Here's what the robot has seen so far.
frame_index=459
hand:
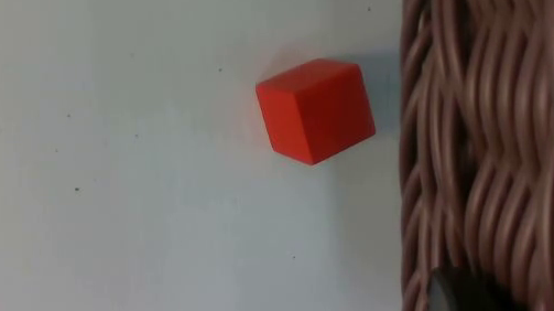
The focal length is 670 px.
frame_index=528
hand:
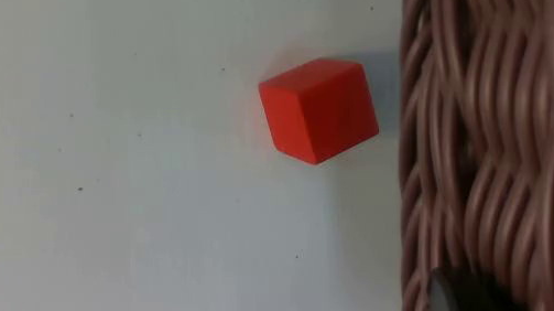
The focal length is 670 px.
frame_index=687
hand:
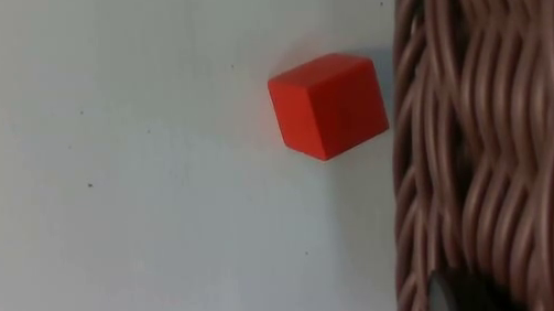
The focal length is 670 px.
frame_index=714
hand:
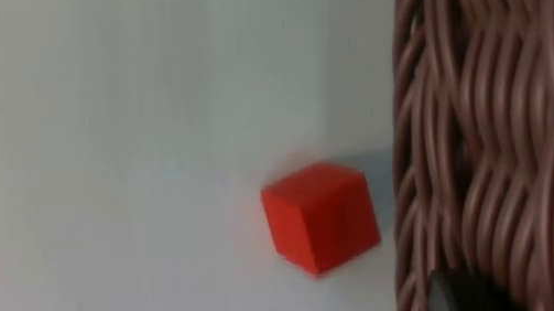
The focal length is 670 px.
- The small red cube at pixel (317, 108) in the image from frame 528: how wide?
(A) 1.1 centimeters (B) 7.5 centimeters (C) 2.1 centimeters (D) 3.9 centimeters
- D
